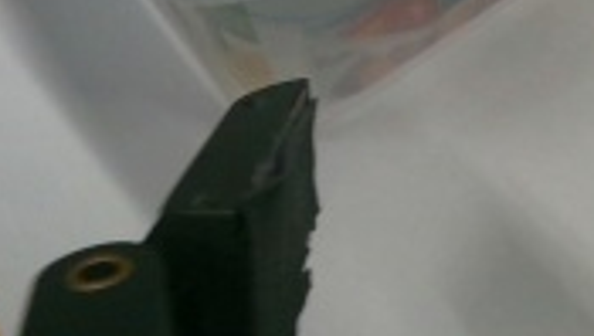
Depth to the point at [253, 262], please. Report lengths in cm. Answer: About 7.2 centimeters from the camera.
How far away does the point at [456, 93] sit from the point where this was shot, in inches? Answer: Close to 6.1 inches.
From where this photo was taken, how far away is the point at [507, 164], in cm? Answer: The depth is 14.6 centimeters.
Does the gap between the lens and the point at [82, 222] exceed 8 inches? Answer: no
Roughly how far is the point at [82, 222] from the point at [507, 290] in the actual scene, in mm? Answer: It's about 87 millimeters.
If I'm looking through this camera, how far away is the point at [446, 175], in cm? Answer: Roughly 14.8 centimeters.
